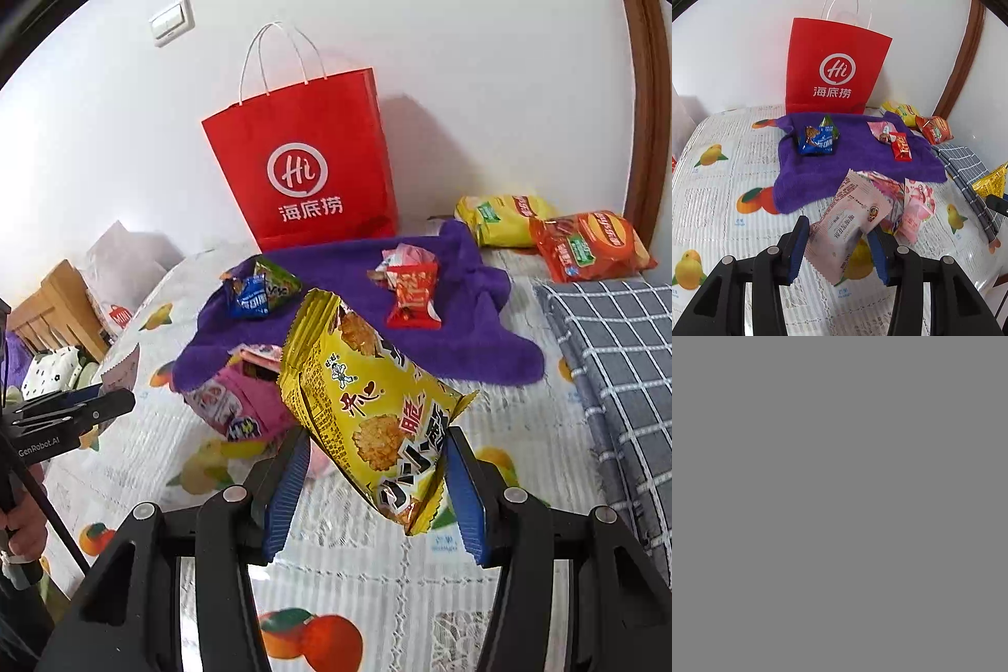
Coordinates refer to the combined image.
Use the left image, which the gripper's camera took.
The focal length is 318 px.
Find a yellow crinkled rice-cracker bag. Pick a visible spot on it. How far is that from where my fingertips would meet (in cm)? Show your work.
Where the fingertips would meet: at (379, 440), depth ≈ 12.9 cm
Yellow crinkled rice-cracker bag: at (369, 414), depth ≈ 10.6 cm
Ahead = object depth - fingertip depth = 10.6 - 12.9 = -2.3 cm
Right of the fingertips ≈ -0.3 cm
Down from the fingertips ≈ -1.6 cm
Total distance = √(ahead² + right² + down²) = √((-2.3)² + (-0.3)² + (-1.6)²) = 2.8 cm
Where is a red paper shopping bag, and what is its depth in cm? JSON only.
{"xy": [306, 165], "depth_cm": 36.2}
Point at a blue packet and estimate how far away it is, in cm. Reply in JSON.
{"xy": [253, 295], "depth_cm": 35.6}
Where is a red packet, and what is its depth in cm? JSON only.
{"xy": [413, 301], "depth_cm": 32.5}
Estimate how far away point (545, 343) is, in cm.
29.5
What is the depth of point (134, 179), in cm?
47.0
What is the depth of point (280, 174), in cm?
37.1
